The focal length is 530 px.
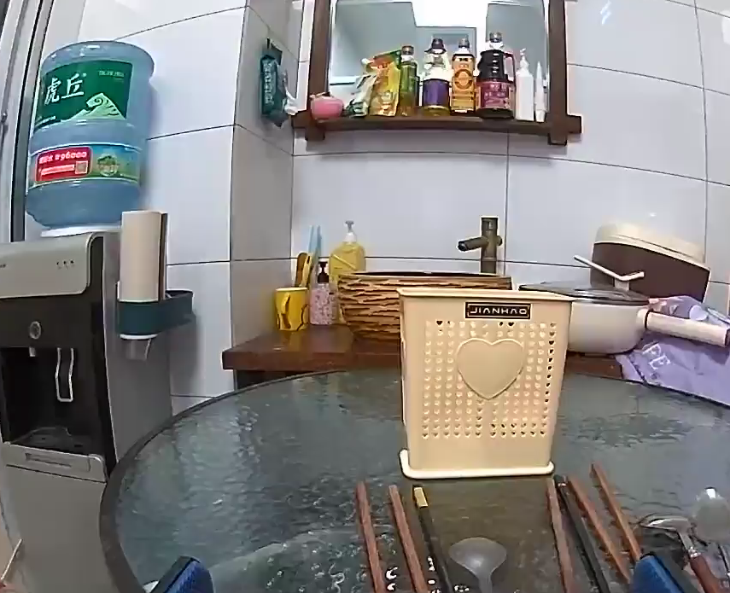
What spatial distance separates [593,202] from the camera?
1344 millimetres

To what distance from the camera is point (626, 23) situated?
50.45 inches

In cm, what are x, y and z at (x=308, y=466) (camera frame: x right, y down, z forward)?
(-5.3, 15.1, 45.2)

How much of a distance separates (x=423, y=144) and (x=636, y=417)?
1028mm

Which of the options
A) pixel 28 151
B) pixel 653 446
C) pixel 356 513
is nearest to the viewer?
pixel 356 513

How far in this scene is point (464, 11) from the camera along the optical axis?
136.5 centimetres

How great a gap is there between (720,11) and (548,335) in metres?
1.589

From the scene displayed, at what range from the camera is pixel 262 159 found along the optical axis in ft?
4.096

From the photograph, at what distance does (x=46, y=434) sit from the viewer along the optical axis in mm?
928

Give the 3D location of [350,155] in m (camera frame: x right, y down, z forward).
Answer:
(-0.046, -0.400, 1.449)

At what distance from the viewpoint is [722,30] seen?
121.9 centimetres

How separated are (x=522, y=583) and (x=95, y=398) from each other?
0.857 meters

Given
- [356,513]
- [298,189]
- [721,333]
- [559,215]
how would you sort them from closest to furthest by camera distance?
[356,513] < [721,333] < [559,215] < [298,189]

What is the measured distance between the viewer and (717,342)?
0.805 meters

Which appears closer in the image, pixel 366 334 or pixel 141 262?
pixel 141 262

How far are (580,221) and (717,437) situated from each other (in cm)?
95.0

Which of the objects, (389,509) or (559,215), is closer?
(389,509)

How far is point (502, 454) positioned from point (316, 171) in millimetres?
1188

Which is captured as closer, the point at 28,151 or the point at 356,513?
the point at 356,513

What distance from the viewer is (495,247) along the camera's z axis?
4.318 feet

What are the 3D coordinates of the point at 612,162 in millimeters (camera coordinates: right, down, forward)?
(672, -405, 1327)

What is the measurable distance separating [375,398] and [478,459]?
28.7 cm

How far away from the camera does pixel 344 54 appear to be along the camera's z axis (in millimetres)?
1440
